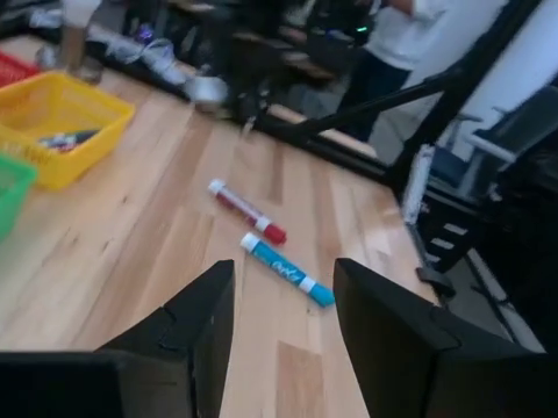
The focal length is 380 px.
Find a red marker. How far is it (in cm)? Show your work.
Pixel: (276, 233)
Opposite edges: (210, 183), (284, 241)
Size in the image = √((284 - 210)² + (241 - 183)²) = 94 px
True size ≈ 12.1 cm
Distance = focal length × true size / size in the image = 380 × 12.1 / 94 = 48.9 cm
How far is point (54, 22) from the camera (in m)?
0.655
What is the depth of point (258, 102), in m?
0.715
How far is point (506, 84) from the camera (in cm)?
304.1
